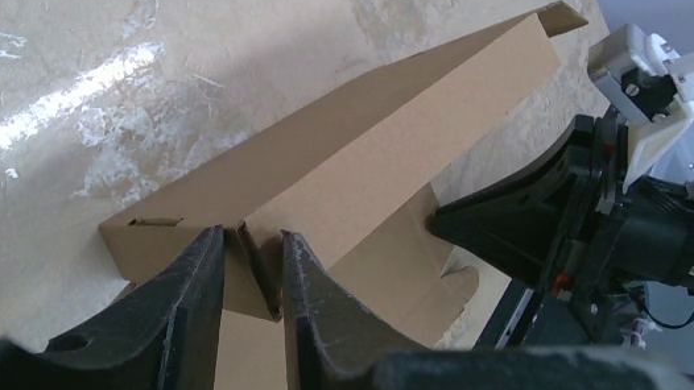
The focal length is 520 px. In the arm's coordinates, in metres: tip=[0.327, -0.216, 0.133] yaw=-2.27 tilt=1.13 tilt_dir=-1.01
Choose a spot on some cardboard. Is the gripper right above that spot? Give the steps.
Cardboard: pixel (338, 166)
Spot straight below the gripper: (251, 239)
Offset right in the picture ≈ 0.030 m
Offset up in the picture ≈ 0.024 m
Picture right, in the arm's axes = (cos(yaw), sin(yaw)) = (cos(-2.27), sin(-2.27)) = (-0.644, -0.765)
Picture up, in the arm's axes = (-sin(yaw), cos(yaw)) = (0.765, -0.644)
Move = offset right × picture right + offset up × picture up = 0.030 × (-0.644, -0.765) + 0.024 × (0.765, -0.644) = (-0.001, -0.038) m
New position = tip + move = (0.327, -0.216) + (-0.001, -0.038) = (0.326, -0.254) m
Distance to move = √((-0.001)² + (-0.038)²) = 0.038 m
Lined up (within 0.02 m)? 0.038 ≥ 0.02, so no
